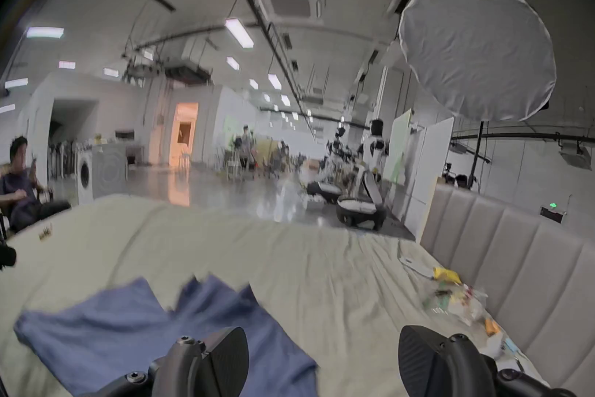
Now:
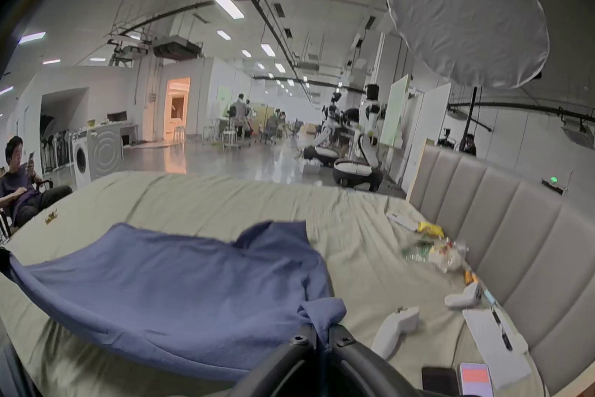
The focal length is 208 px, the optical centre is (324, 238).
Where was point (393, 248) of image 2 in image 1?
[412, 300]
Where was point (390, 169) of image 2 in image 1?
[392, 206]
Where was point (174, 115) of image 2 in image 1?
[180, 140]
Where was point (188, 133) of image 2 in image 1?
[193, 161]
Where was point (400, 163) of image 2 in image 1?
[403, 200]
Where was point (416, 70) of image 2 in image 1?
[417, 105]
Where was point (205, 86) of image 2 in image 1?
[212, 115]
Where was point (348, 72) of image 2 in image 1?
[351, 107]
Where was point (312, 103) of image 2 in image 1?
[315, 137]
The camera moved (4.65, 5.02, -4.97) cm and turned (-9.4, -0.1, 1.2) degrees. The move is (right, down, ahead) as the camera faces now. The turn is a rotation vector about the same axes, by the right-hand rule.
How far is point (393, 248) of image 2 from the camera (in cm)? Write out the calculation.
Same point in image 1: (412, 300)
Lens distortion: too large to triangulate
Depth ≈ 62.1 cm
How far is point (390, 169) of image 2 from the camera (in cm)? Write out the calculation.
Same point in image 1: (392, 206)
Lens distortion: small
Corrected for the turn = (392, 206) rotated by (9.4, 0.1, -1.2) degrees = (394, 168)
Shift in x = 394 - 390 = 4 px, too small to triangulate
Depth ≈ 408.8 cm
